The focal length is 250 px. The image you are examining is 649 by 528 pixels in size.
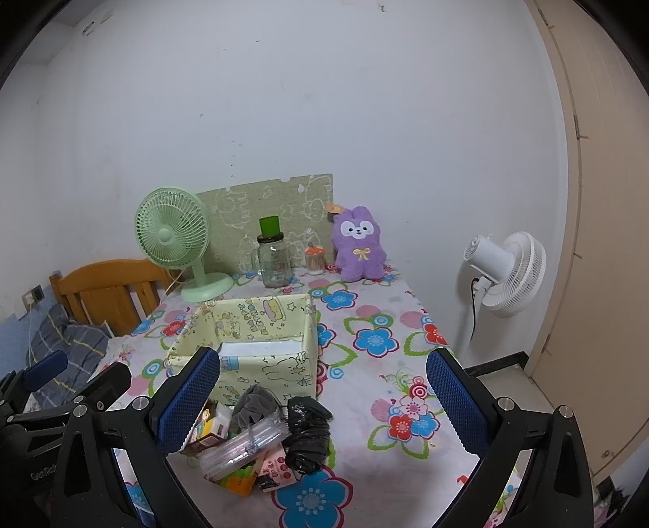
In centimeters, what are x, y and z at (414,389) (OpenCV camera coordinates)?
(13.1, 15.8, 31.5)

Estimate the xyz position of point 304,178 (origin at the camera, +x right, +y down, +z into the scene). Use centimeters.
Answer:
(-5.5, -29.6, 69.6)

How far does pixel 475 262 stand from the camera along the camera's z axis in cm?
64.7

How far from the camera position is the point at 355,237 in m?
0.655

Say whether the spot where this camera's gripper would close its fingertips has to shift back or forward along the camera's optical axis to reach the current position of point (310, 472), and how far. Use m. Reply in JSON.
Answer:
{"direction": "forward", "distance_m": 0.067}

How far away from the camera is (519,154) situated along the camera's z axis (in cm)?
64.3

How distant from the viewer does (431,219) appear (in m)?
0.750

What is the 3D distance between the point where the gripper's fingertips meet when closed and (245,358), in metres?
0.179

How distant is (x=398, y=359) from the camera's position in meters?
0.377

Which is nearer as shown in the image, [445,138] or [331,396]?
[331,396]

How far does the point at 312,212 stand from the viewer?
737 millimetres

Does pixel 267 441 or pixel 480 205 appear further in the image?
pixel 480 205

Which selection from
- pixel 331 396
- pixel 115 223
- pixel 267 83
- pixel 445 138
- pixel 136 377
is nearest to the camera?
pixel 331 396

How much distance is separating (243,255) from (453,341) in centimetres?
91.5

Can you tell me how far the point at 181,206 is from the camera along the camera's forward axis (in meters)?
0.498

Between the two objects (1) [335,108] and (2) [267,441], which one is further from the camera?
(1) [335,108]

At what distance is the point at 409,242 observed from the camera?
780 millimetres

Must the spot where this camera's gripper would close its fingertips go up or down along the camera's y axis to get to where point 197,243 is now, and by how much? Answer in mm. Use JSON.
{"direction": "up", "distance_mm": 121}

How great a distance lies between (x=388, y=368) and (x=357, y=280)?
1.075ft

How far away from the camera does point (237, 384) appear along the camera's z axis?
291 mm

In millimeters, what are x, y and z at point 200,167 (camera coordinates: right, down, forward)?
(-381, -347, 661)

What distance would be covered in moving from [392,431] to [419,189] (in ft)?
2.250

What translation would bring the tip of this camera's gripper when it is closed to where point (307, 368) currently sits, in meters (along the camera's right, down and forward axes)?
(-0.019, 0.070, 0.151)

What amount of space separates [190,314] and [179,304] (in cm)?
8.6

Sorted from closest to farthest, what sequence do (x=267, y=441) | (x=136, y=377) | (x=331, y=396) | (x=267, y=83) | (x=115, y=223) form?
(x=267, y=441)
(x=331, y=396)
(x=136, y=377)
(x=267, y=83)
(x=115, y=223)

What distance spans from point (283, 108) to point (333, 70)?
0.642 feet

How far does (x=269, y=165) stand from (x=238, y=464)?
0.716 m
